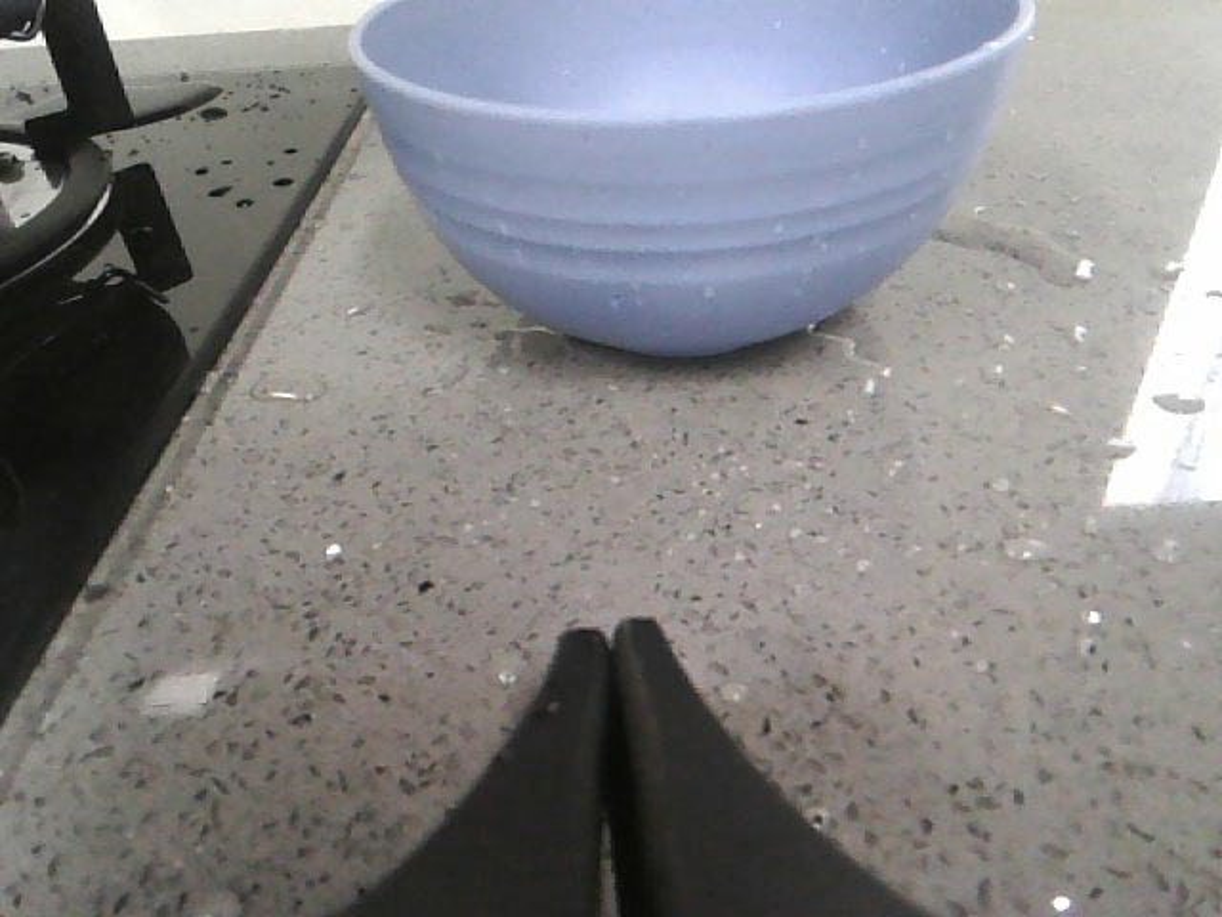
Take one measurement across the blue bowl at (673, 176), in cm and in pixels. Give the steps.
Real size ≈ 11.8 cm
Edges: (401, 177), (961, 177)
Apparent size = 961 − 401 = 560 px
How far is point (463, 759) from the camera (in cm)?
14.6
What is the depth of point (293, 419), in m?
0.22
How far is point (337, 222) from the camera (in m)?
0.31
